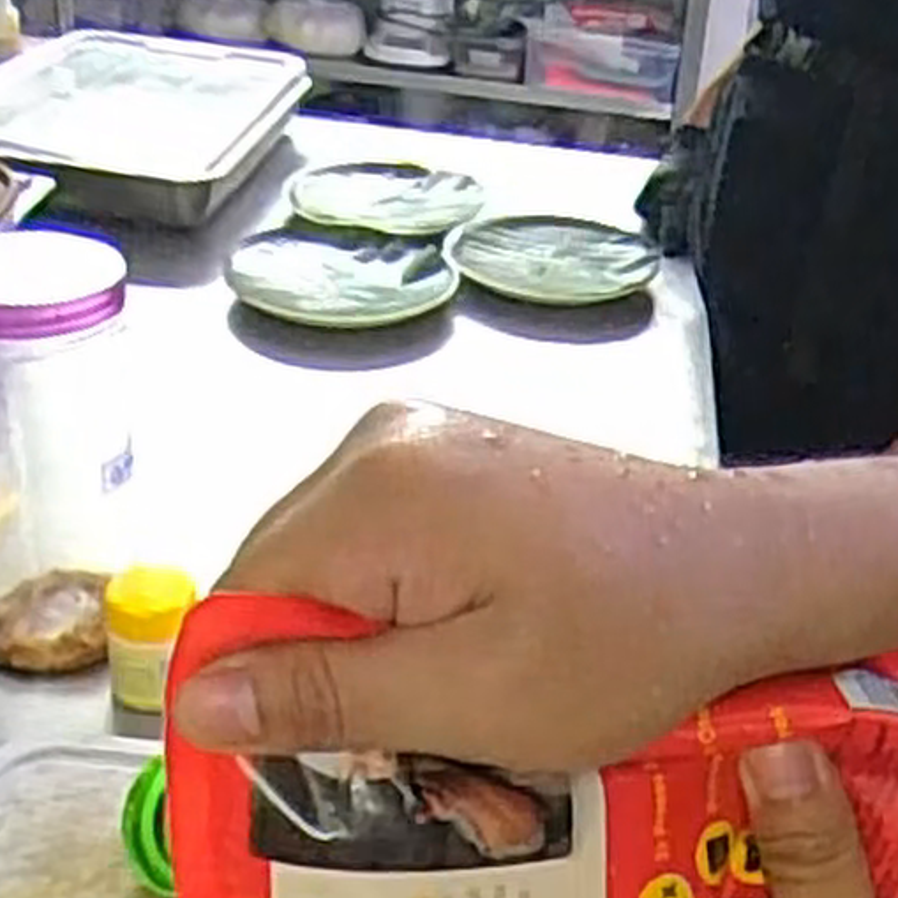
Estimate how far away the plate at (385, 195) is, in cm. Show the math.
Edges: (287, 199), (484, 199)
True size ~ 19.6 cm
Apparent size = 484 - 287 = 197 px
Focal length ~ 1320 px
Distance = focal length * true size / apparent size = 1320 * 19.6 / 197 = 131.3 cm
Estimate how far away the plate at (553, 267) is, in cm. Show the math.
Edges: (447, 257), (661, 263)
True size ~ 20.2 cm
Apparent size = sqrt((661 - 447)**2 + (263 - 257)**2) = 214 px
Distance = focal length * true size / apparent size = 1320 * 20.2 / 214 = 124.6 cm
